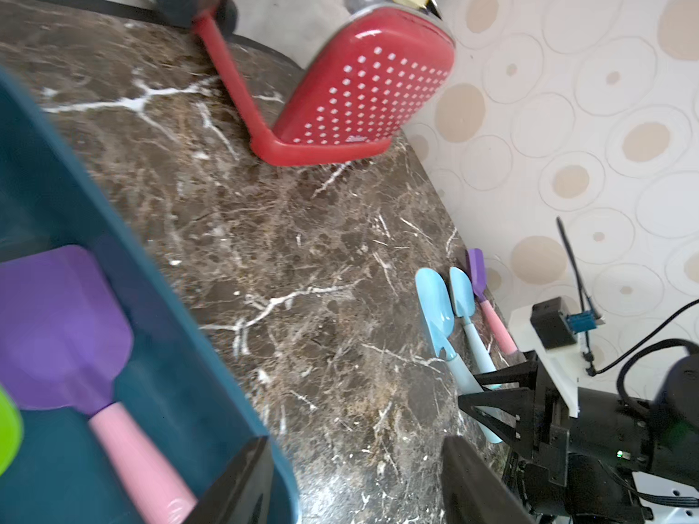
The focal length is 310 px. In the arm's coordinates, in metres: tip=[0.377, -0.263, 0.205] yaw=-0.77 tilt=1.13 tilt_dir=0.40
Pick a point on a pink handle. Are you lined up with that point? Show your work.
Pink handle: at (164, 501)
Spot straight below the gripper: (189, 458)
Offset right in the image ≈ -0.015 m
Offset up in the image ≈ -0.022 m
Image right, in the arm's axes = (cos(yaw), sin(yaw)) = (cos(-0.77), sin(-0.77)) = (0.718, -0.696)
Image up, in the arm's axes = (-sin(yaw), cos(yaw)) = (0.696, 0.718)
Move = offset right * image right + offset up * image up = -0.015 * (0.718, -0.696) + (-0.022) * (0.696, 0.718) = (-0.026, -0.005) m
New position = tip + move = (0.377, -0.263) + (-0.026, -0.005) = (0.351, -0.268) m
Distance to move = sqrt((-0.026)^2 + (-0.005)^2) = 0.026 m
Lined up (within 0.02 m)? 0.026 >= 0.02, so no
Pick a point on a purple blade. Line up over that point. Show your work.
Purple blade: at (32, 311)
Spot straight below the gripper: (189, 458)
Offset right in the image ≈ -0.110 m
Offset up in the image ≈ 0.072 m
Image right, in the arm's axes = (cos(yaw), sin(yaw)) = (cos(-0.77), sin(-0.77)) = (0.718, -0.696)
Image up, in the arm's axes = (-sin(yaw), cos(yaw)) = (0.696, 0.718)
Move = offset right * image right + offset up * image up = -0.110 * (0.718, -0.696) + 0.072 * (0.696, 0.718) = (-0.029, 0.128) m
New position = tip + move = (0.377, -0.263) + (-0.029, 0.128) = (0.348, -0.135) m
Distance to move = sqrt((-0.029)^2 + 0.128^2) = 0.131 m
Lined up to begin with (within 0.02 m)? 0.131 >= 0.02, so no
